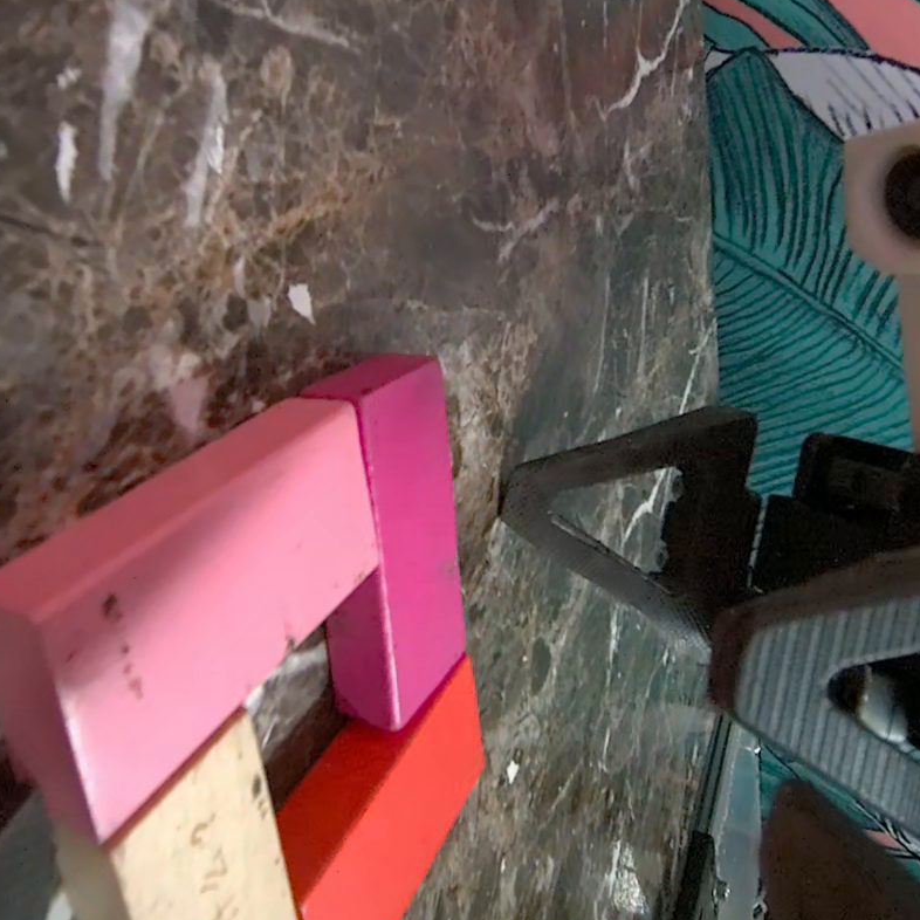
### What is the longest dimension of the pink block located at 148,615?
approximately 0.060 meters

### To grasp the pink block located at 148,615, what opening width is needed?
approximately 0.031 meters

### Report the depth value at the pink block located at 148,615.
approximately 0.094 meters

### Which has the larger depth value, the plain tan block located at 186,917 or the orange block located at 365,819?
the orange block

